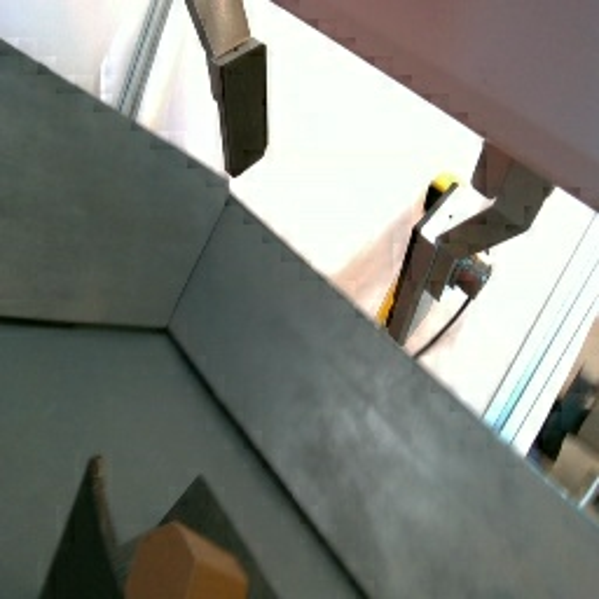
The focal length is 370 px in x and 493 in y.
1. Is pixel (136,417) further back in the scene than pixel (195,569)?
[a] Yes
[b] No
[a]
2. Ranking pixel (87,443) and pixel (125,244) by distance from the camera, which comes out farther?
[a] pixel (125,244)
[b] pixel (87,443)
[a]
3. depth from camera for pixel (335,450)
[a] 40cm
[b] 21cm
[a]
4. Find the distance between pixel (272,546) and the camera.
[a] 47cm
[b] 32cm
[b]
